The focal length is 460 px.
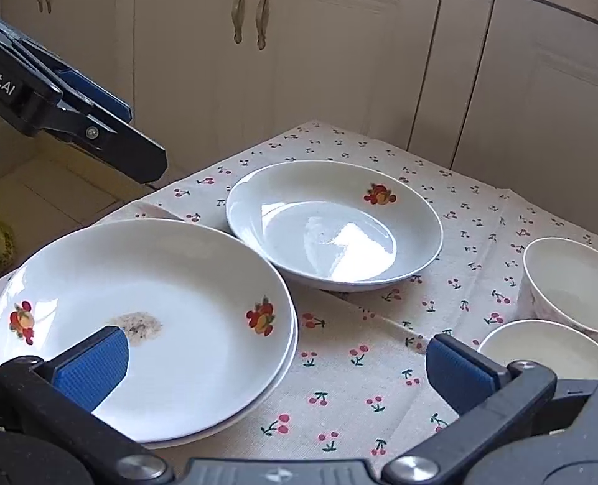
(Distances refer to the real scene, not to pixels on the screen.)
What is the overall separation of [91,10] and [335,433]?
4.167 ft

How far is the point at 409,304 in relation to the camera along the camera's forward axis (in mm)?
346

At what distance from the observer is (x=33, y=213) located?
4.161 feet

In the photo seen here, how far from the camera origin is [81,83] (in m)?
0.25

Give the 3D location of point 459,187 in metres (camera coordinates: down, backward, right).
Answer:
(-0.062, -0.508, 0.185)

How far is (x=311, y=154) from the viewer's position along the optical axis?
0.53 m

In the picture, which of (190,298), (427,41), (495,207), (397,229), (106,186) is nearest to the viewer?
(190,298)

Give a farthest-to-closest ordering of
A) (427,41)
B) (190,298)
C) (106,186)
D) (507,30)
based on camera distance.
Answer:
(106,186), (427,41), (507,30), (190,298)

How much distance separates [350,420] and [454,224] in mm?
259

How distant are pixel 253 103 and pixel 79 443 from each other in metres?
0.95

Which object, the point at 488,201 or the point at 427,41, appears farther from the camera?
the point at 427,41

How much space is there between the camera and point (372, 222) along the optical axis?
0.42 metres

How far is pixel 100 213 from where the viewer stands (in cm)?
130.7

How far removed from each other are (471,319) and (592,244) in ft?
0.76

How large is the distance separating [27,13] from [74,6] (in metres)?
0.33

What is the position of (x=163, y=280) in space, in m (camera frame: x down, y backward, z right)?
(0.028, -0.324, -0.097)

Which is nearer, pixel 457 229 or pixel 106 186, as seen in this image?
pixel 457 229

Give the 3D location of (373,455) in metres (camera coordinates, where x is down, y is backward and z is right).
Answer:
(0.118, -0.236, 0.042)

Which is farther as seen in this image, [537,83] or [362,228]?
[537,83]

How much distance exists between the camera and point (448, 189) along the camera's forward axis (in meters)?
0.50

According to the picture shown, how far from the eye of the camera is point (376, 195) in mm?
437

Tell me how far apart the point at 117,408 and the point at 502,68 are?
0.70 metres

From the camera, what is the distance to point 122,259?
1.040 feet
